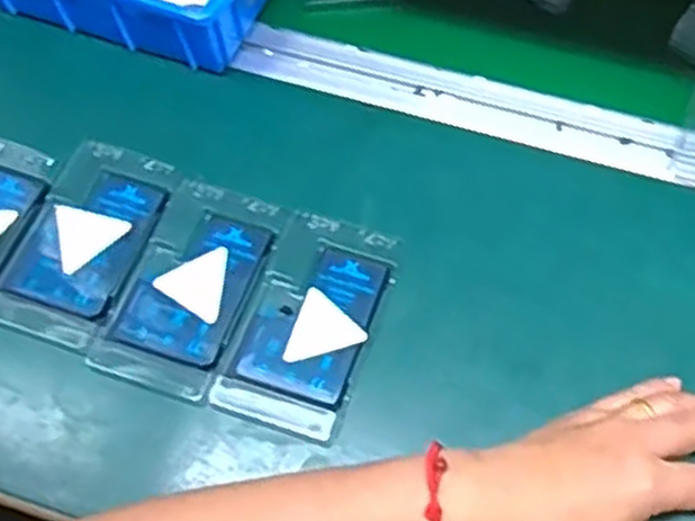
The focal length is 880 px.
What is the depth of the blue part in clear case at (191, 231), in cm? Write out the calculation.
Opposite edges: (231, 197), (142, 383)
Real size ~ 12.4 cm
Size in pixels = sqrt((231 - 142)**2 + (383 - 197)**2) = 206 px
Depth = focal length * real size / size in pixels = 880 * 12.4 / 206 = 53.0 cm
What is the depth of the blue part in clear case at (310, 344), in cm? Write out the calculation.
Opposite edges: (336, 246), (268, 426)
Real size ~ 11.2 cm
Size in pixels = sqrt((336 - 268)**2 + (426 - 246)**2) = 192 px
Depth = focal length * real size / size in pixels = 880 * 11.2 / 192 = 51.3 cm
